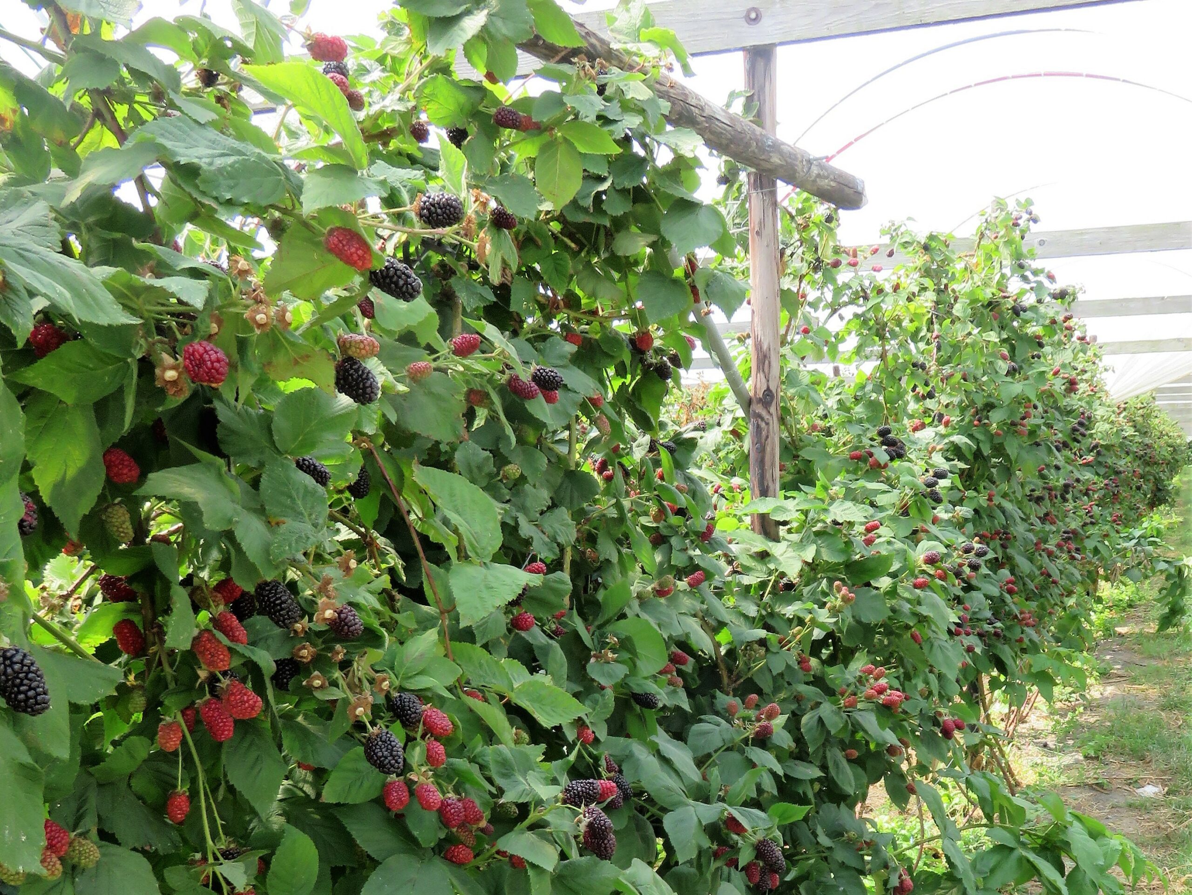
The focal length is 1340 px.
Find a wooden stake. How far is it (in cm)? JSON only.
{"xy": [763, 298], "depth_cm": 358.4}
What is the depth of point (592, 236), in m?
2.53
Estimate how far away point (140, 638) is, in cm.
171.6
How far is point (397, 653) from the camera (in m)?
1.83
